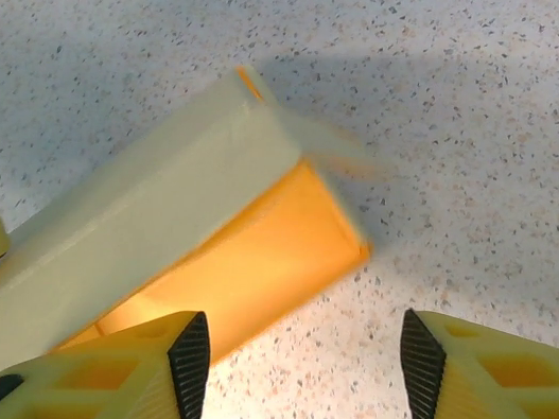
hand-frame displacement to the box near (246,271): 2.9 cm left / 6.4 cm down / 10.1 cm forward
